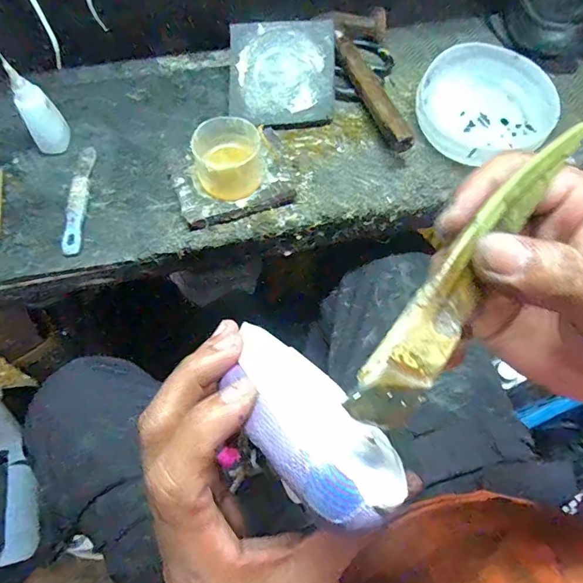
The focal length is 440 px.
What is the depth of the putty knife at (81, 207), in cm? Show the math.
Edge pixels: (87, 147), (68, 256)
Actual size across the view ≈ 11.5 cm
Size in the image = √((87 - 68)² + (256 - 147)²) = 111 px
Distance from the camera = focal length × actual size / size in the image = 440 × 11.5 / 111 = 45.6 cm
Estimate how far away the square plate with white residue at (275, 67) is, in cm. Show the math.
Edge pixels: (281, 21), (281, 129)
Actual size across the view ≈ 12.3 cm
Size in the image = 129 - 21 = 108 px
Distance from the camera = focal length × actual size / size in the image = 440 × 12.3 / 108 = 50.1 cm
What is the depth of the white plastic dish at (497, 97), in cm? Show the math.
Edge pixels: (415, 104), (561, 105)
Actual size across the view ≈ 16.4 cm
Size in the image = √((561 - 415)² + (105 - 104)²) = 146 px
Distance from the camera = focal length × actual size / size in the image = 440 × 16.4 / 146 = 49.4 cm
